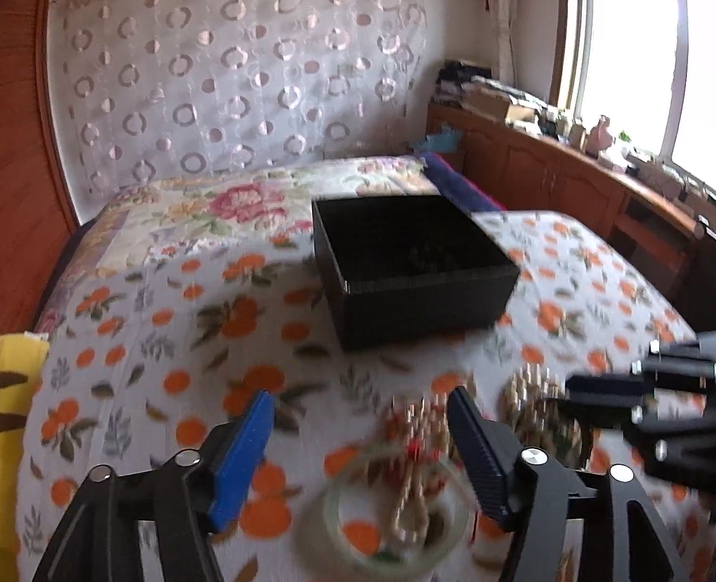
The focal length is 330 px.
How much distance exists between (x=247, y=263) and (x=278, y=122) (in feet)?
6.061

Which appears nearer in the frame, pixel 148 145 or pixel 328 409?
pixel 328 409

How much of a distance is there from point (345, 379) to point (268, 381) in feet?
0.162

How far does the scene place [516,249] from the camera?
1.095 ft

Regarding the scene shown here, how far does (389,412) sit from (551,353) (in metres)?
0.141

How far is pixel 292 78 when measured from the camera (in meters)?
1.632

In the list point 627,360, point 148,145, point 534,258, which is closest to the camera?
point 627,360

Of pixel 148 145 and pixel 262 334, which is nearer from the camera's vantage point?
pixel 262 334

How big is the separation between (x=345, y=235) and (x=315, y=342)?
10.9cm

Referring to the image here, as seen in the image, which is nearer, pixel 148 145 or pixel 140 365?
pixel 140 365

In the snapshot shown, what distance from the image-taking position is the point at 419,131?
2089mm

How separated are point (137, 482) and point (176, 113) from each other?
6.796 ft

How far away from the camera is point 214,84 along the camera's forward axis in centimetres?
147.7

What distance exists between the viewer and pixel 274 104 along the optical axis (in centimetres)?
169.4

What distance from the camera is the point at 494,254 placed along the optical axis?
230 millimetres

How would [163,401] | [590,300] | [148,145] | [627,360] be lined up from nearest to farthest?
[163,401] → [627,360] → [590,300] → [148,145]

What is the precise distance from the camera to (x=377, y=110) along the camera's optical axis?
1903mm

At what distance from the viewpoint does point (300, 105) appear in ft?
5.770

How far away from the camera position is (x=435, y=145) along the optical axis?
5.701 feet

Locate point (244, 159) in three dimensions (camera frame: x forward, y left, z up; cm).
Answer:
(184.7, 71.1, 84.0)

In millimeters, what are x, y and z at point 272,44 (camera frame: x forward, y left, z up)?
(1442, 496, 1450)

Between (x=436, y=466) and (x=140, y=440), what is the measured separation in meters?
0.178

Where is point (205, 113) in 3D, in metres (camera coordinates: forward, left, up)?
(1.565, 0.898, 1.064)
